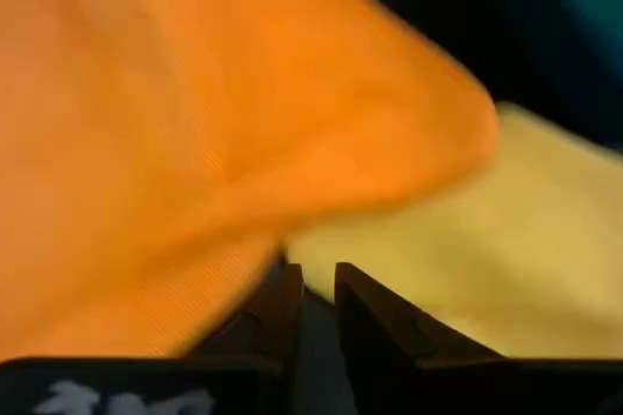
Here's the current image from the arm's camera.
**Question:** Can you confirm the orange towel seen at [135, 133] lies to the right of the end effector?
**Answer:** no

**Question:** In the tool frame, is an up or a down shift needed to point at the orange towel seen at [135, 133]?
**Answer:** up

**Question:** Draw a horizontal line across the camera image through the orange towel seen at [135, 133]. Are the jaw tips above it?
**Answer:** no

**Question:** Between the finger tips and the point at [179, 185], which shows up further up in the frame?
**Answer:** the point at [179, 185]

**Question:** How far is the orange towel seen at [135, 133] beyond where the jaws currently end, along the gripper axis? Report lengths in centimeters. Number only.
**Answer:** 9.3

